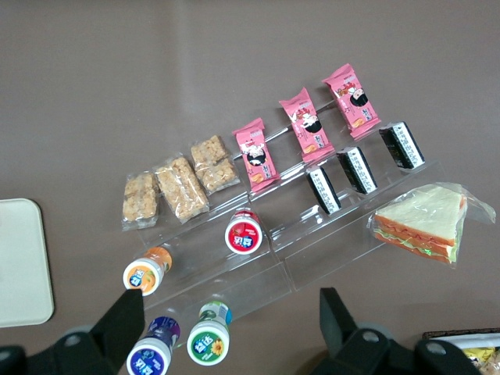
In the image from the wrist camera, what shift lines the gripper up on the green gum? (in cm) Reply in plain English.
In the wrist camera view, aligning the jaws with the green gum takes a move of 5.2 cm left and 17.8 cm down.

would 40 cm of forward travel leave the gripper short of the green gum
no

